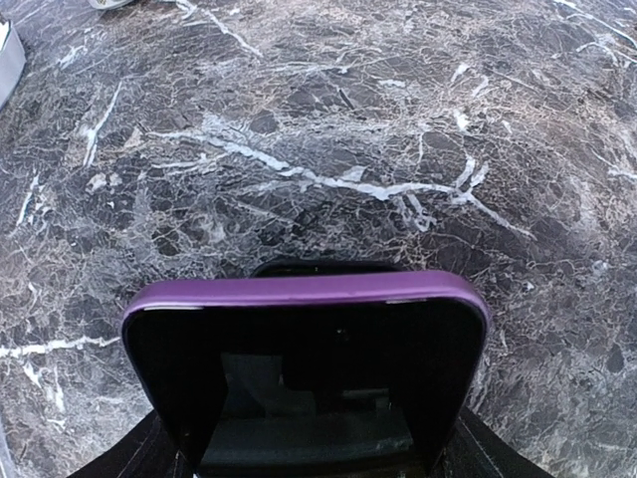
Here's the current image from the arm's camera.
**Question:** From where this photo was taken, how far away is the point at (432, 133) in mm? A rough figure will do. Digits only.
**Answer:** 175

**Question:** Camera-to-point at (33, 322) range in mm? A rough figure will do. Digits only.
**Answer:** 162

**Question:** The point at (436, 347) and the point at (23, 186): which one is nearer to the camera?
**Answer:** point at (436, 347)

**Question:** What is the Euclidean distance between the point at (90, 106) and the point at (436, 347) in mm? A rough figure will do. Digits only.
**Answer:** 263

**Question:** Estimate depth: the point at (247, 84). Report lengths in mm. A rough figure will do. Digits only.
**Answer:** 193

**Question:** If I'm looking through this camera, how far away is the point at (43, 352) in mm? A rough figure will do. Digits only.
**Answer:** 157

